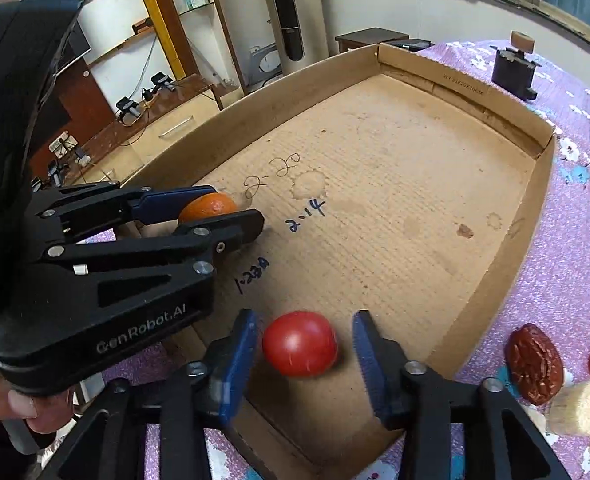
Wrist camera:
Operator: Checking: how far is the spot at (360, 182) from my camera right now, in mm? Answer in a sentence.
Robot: The camera is 172 millimetres from the spot at (360, 182).
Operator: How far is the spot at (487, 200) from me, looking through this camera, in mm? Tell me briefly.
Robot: Approximately 154 millimetres.
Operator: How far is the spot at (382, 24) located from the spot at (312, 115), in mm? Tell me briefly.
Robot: Around 1651 millimetres.
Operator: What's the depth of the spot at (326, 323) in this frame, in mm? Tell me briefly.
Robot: Maybe 110 millimetres.
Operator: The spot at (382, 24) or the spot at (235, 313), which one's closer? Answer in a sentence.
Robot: It looks like the spot at (235, 313) is nearer.
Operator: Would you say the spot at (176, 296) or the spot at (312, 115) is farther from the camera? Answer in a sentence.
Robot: The spot at (312, 115) lies farther out.
